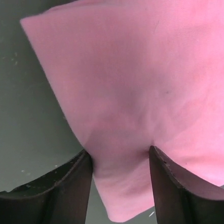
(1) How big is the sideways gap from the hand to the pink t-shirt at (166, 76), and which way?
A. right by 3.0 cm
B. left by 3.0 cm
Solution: A
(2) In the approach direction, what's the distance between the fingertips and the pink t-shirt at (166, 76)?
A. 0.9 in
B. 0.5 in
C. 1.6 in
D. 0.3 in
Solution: A
